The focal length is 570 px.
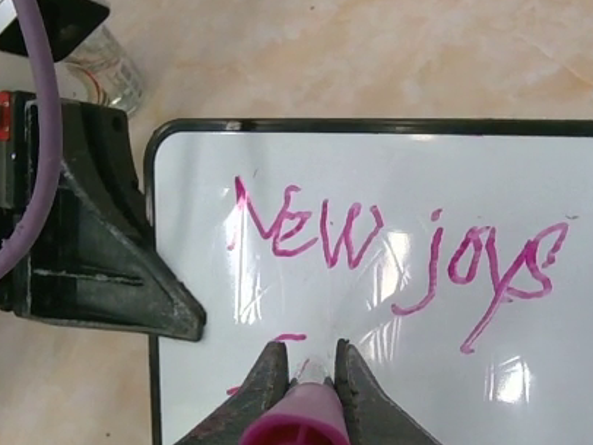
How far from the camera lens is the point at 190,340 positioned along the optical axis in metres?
0.26

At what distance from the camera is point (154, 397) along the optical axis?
10.96 inches

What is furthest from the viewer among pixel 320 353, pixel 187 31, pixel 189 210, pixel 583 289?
pixel 187 31

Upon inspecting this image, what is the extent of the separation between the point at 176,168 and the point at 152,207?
22mm

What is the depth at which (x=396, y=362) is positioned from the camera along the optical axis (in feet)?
0.73

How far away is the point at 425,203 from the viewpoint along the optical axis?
0.21 m

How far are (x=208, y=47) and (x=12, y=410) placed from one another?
1.080ft

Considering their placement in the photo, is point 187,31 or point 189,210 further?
point 187,31

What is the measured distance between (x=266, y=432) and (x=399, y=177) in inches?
6.44

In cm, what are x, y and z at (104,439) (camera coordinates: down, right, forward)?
(13.7, -12.1, 35.6)

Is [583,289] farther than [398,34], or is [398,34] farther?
[398,34]

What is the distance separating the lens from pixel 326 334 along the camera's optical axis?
0.772 feet

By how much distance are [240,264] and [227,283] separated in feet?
0.04

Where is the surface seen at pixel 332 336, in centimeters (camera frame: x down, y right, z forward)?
(4.7, 1.5, 23.4)

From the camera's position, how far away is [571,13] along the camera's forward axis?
401 mm

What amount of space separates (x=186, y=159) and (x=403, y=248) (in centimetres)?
10.5

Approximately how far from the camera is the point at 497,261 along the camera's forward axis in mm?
203

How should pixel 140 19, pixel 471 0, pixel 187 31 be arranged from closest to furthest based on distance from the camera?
1. pixel 471 0
2. pixel 187 31
3. pixel 140 19

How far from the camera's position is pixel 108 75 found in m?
0.47

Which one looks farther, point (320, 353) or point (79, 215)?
point (79, 215)

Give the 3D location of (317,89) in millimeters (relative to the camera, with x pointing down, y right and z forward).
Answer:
(-100, 17, 446)

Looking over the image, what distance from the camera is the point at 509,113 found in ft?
1.24

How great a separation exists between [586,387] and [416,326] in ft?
0.21
